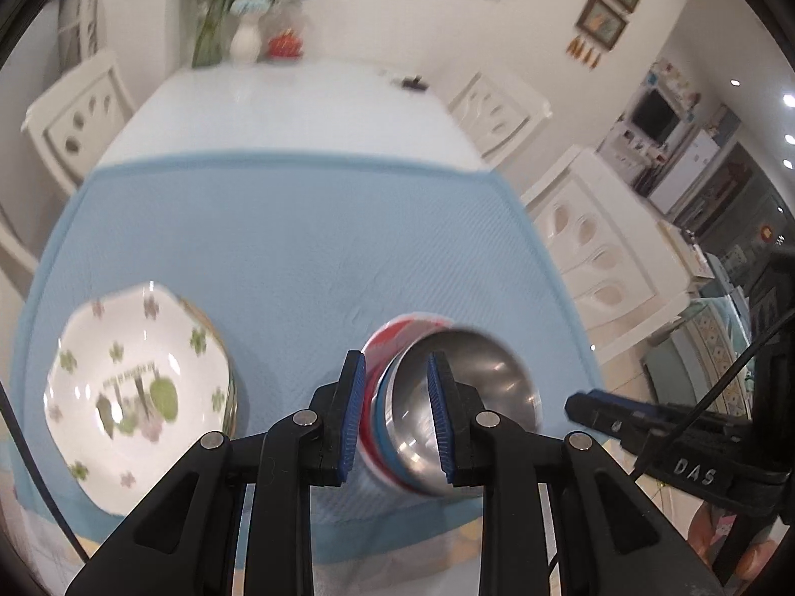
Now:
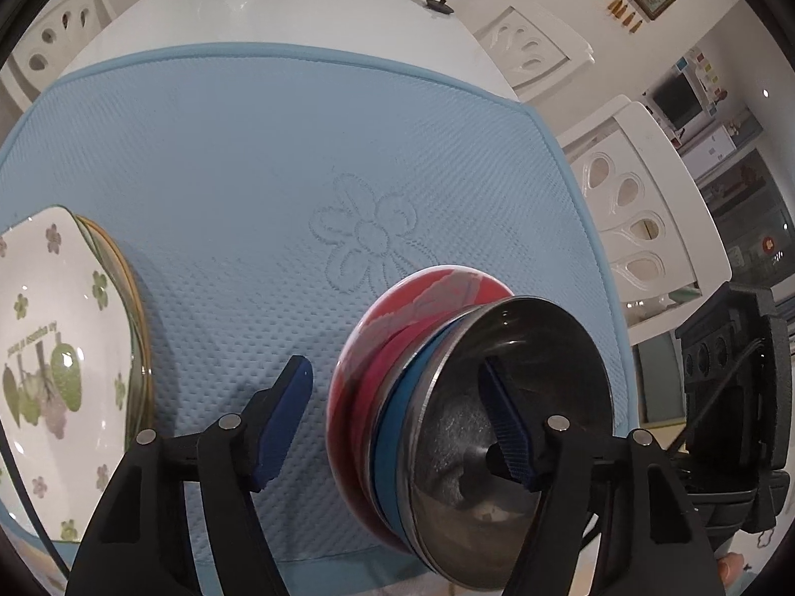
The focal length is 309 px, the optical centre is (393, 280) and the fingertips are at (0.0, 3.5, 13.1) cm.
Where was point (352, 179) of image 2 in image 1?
[354, 260]
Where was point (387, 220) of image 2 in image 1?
[384, 287]
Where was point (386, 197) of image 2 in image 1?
[382, 270]
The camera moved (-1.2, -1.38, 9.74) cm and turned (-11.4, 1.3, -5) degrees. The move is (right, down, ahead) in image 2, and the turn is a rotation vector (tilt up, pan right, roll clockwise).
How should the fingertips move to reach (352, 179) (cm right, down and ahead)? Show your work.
In image 1: (354, 260)
Lens distortion: too large to triangulate
Estimated depth ≈ 22.4 cm
Right of the camera ≈ -3.1 cm
Down from the camera ≈ -7.6 cm
From the fingertips = (right, down, depth) − fingertips = (-3.1, -7.6, 22.4) − (0.0, 3.5, 13.1) = (-3.1, -11.1, 9.3) cm
Between the fingers? no
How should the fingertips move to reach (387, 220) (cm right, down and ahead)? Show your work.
In image 1: (384, 287)
Lens distortion: small
Without the rotation = (384, 287) rotated by (11.4, -1.3, 5) degrees = (379, 224)
Parallax in x = 379 − 387 = -8 px, too small to triangulate
Estimated depth ≈ 22.1 cm
Right of the camera = (x − centre x) × depth / focal length = (387 − 393) × 22.1 / 309 = -0.4 cm
Down from the camera = (y − centre y) × depth / focal length = (220 − 280) × 22.1 / 309 = -4.3 cm
From the fingertips = (right, down, depth) − fingertips = (-0.4, -4.3, 22.1) − (0.0, 3.5, 13.1) = (-0.4, -7.8, 9.0) cm
Between the fingers? no
